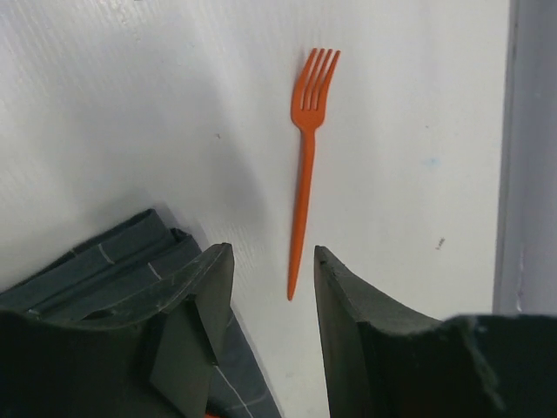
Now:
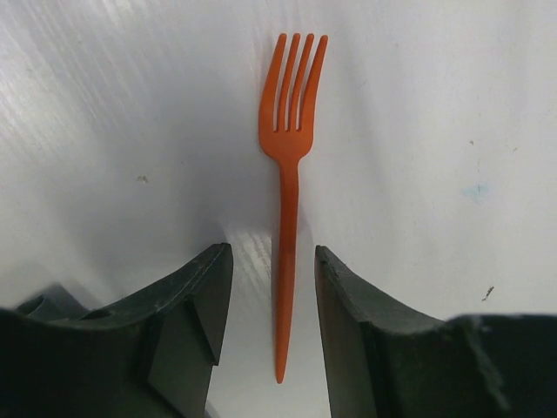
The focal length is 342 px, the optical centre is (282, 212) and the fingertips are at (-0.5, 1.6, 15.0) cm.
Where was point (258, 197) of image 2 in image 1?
[286, 154]
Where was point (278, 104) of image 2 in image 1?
[304, 91]
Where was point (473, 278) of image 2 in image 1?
[430, 231]
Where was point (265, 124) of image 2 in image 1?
[296, 104]
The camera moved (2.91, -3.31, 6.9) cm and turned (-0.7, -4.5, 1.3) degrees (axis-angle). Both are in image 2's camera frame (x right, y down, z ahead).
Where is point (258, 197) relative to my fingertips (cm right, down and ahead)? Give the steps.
Same point in image 1: (286, 154)
Lens distortion: small
With the camera's turn undone = (286, 154) rotated by (0.7, 4.5, -1.3) degrees = (312, 149)
Disparity in x = 312 - 258 = 54 px
Pixels from centre = 312 - 282 = 30 px
Depth = (focal length × move right - pixels from centre × move ahead) / disparity = (342 × 2.91 - 30 × 6.9) / 54 = (995.22 - 207) / 54 = 788.22 / 54 = 14.6 cm
Right of the camera = (x - centre x) × depth / focal length = (258 - 282) × 14.6 / 342 = -1.0 cm
Down from the camera = (y - centre y) × depth / focal length = (197 - 212) × 14.6 / 342 = -0.6 cm
Offset = (right, down, depth) - fingertips = (-1.0, -0.6, 14.6) - (-0.5, 1.6, 15.0) = (-0.5, -2.2, -0.4) cm
Between the fingers? no
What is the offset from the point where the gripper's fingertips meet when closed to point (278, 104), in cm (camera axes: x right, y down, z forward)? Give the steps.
Same point in image 1: (304, 91)
Lens distortion: small
With the camera's turn undone = (304, 91) rotated by (0.7, 4.5, -1.3) degrees = (328, 85)
Disparity in x = 328 - 278 = 50 px
Pixels from centre = 328 - 282 = 46 px
Depth = (focal length × move right - pixels from centre × move ahead) / disparity = (342 × 2.91 - 46 × 6.9) / 50 = (995.22 - 317.4) / 50 = 677.82 / 50 = 13.6 cm
Right of the camera = (x - centre x) × depth / focal length = (278 - 282) × 13.6 / 342 = -0.2 cm
Down from the camera = (y - centre y) × depth / focal length = (104 - 212) × 13.6 / 342 = -4.3 cm
Offset = (right, down, depth) - fingertips = (-0.2, -4.3, 13.6) - (-0.5, 1.6, 15.0) = (0.3, -5.9, -1.4) cm
Between the fingers? no
